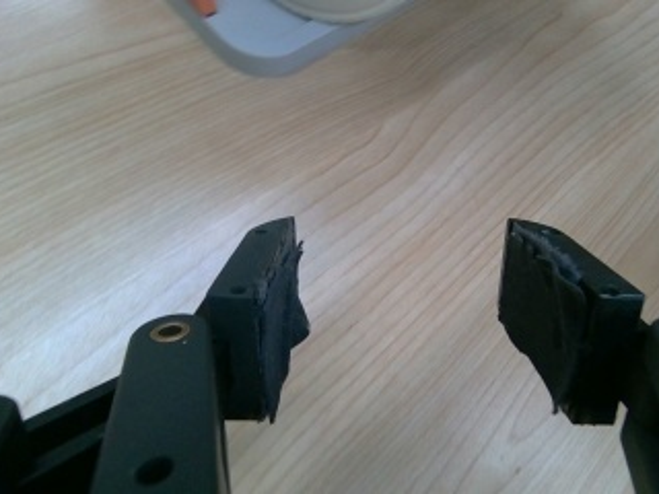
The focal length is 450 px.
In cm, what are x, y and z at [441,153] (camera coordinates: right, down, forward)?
(5.2, -4.3, 20.2)

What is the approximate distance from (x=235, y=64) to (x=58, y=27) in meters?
0.067

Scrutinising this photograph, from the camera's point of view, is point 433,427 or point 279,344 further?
point 433,427

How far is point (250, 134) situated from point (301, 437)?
115 mm

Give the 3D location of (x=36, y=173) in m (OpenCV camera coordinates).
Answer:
(-0.099, -0.025, 0.157)

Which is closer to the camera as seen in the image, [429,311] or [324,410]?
[324,410]

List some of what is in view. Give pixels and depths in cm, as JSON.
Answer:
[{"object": "rack", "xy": [260, 40], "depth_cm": 18.5}]

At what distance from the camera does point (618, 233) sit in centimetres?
21.2

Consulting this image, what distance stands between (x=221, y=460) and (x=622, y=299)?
0.063 m

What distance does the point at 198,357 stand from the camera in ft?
0.217

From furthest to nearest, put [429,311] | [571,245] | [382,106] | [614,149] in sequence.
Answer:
[614,149] → [382,106] → [429,311] → [571,245]

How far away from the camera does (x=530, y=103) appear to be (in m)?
0.226

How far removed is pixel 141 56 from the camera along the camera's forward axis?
0.597ft

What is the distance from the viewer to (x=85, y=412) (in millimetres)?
68

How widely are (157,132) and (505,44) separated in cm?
18.6

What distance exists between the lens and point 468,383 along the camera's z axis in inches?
6.61

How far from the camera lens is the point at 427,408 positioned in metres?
0.161

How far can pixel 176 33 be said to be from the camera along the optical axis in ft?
0.622
